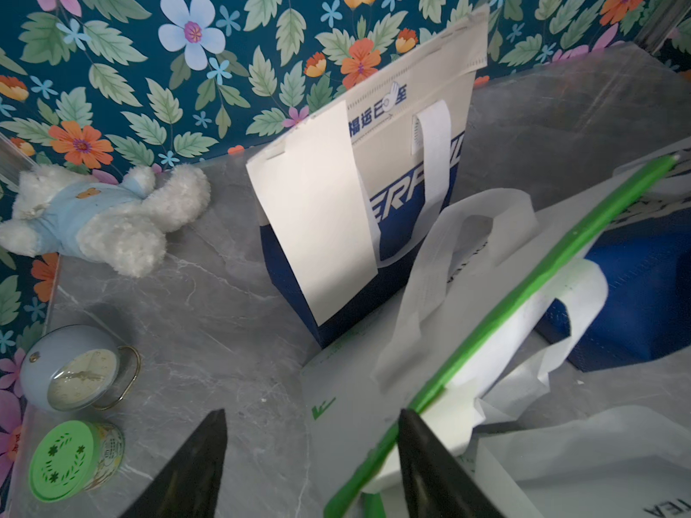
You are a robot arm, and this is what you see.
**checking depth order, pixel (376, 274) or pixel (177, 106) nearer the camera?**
Pixel (376, 274).

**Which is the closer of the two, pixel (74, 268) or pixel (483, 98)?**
Pixel (74, 268).

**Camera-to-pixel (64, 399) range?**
28.6 cm.

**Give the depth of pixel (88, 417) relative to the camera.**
32.5 cm.

